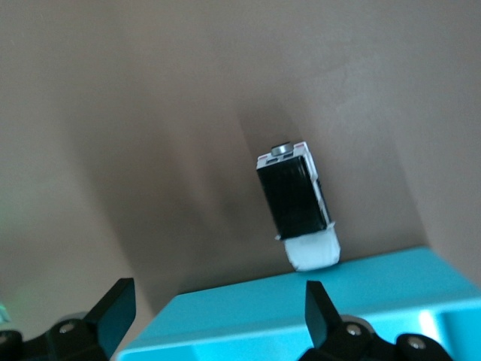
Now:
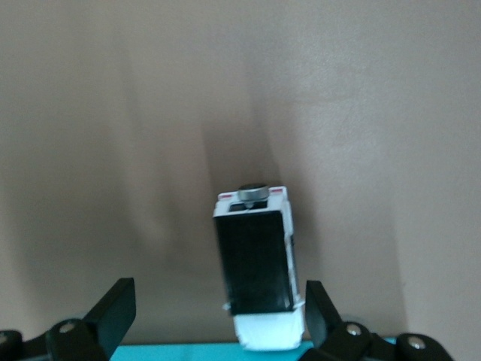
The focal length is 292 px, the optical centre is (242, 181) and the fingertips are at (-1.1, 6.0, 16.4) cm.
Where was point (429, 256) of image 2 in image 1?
[433, 177]
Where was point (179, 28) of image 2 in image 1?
[206, 43]
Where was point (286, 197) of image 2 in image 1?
[307, 149]
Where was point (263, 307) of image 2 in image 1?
[303, 230]
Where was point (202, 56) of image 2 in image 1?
[227, 59]
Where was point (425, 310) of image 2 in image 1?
[438, 220]
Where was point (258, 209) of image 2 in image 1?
[286, 158]
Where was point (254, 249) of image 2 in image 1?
[289, 187]
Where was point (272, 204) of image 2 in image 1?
[296, 153]
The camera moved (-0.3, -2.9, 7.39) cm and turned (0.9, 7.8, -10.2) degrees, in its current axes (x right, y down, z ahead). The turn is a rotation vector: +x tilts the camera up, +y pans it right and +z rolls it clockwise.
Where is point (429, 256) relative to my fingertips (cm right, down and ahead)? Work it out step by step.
Match in image 1: (433, 177)
Lens distortion: small
Corrected for the turn = (433, 177) rotated by (-0.9, -7.8, 10.2) degrees = (378, 210)
Disparity in x = 378 − 429 = -51 px
Pixels from centre = 378 − 242 = 136 px
Depth = (focal length × move right − pixels from centre × move ahead) / disparity = (292 × (-0.3) − 136 × 7.39) / (-51) = (-87.6 − 1005.04) / (-51) = -1092.64 / (-51) = 21.4 cm
Right of the camera ≈ 13.9 cm
Down from the camera ≈ 5.5 cm
From the fingertips = (right, down, depth) − fingertips = (13.9, 5.5, 21.4) − (-1.1, 6.0, 16.4) = (15.0, -0.5, 5.0) cm
Is that point where the fingertips would close? no
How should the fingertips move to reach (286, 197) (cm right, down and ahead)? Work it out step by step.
Match in image 1: (307, 149)
Lens distortion: small
Corrected for the turn = (307, 149) rotated by (-0.9, -7.8, 10.2) degrees = (270, 163)
Disparity in y = 163 − 197 = -34 px
Pixels from centre = 163 − 181 = -18 px
Depth = (focal length × move down − pixels from centre × move ahead) / disparity = (292 × (-2.9) − (-18) × 7.39) / (-34) = (-846.8 − (-133.02)) / (-34) = -713.78 / (-34) = 21.0 cm
Right of the camera = (x − centre x) × depth / focal length = (286 − 242) × 21.0 / 292 = 3.2 cm
Down from the camera = (y − centre y) × depth / focal length = (197 − 181) × 21.0 / 292 = 1.2 cm
From the fingertips = (right, down, depth) − fingertips = (3.2, 1.2, 21.0) − (-1.1, 6.0, 16.4) = (4.3, -4.8, 4.6) cm
Is that point where the fingertips would close? no
